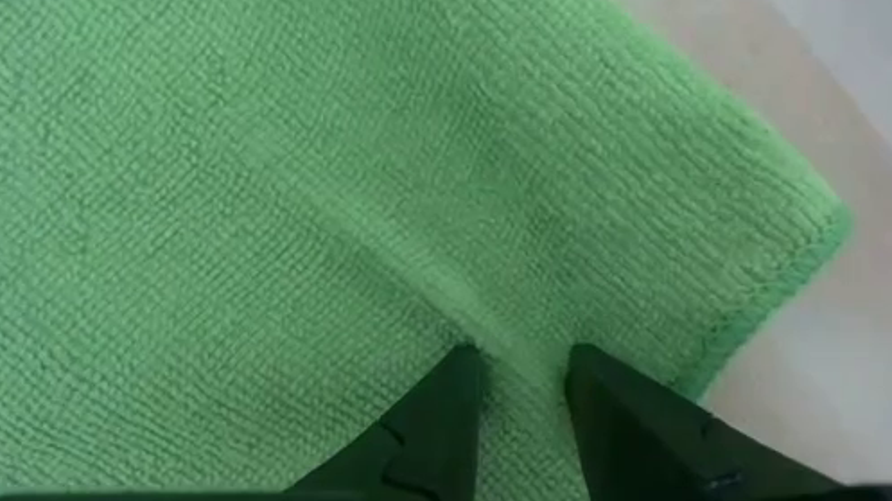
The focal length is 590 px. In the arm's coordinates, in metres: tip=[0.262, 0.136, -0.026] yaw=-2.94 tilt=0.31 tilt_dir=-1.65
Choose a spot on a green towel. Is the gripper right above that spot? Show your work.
Green towel: pixel (289, 162)
Going straight down, the gripper lands at: (526, 366)
Error right in the image ≈ -0.044 m
Error up in the image ≈ 0.038 m
Image right, in the arm's axes = (cos(yaw), sin(yaw)) = (cos(-2.94), sin(-2.94)) = (-0.980, -0.200)
Image up, in the arm's axes = (-sin(yaw), cos(yaw)) = (0.200, -0.980)
Move = error right · image right + error up · image up = -0.044 · (-0.980, -0.200) + 0.038 · (0.200, -0.980) = (0.051, -0.028) m
Target = tip + move = (0.262, 0.136) + (0.051, -0.028) = (0.313, 0.108) m
Length of the move = √(0.051² + (-0.028)²) = 0.058 m
Lined up (within 0.02 m)? 0.058 ≥ 0.02, so no
